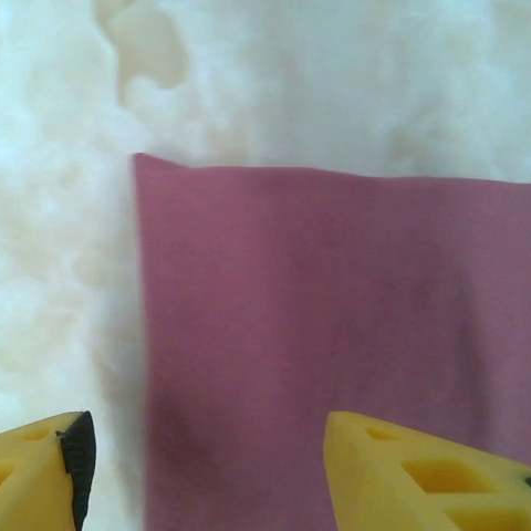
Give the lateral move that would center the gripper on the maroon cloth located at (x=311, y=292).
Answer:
Just about 1.5 in right.
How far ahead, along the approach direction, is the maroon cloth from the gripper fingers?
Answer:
The maroon cloth is 2.8 in ahead.
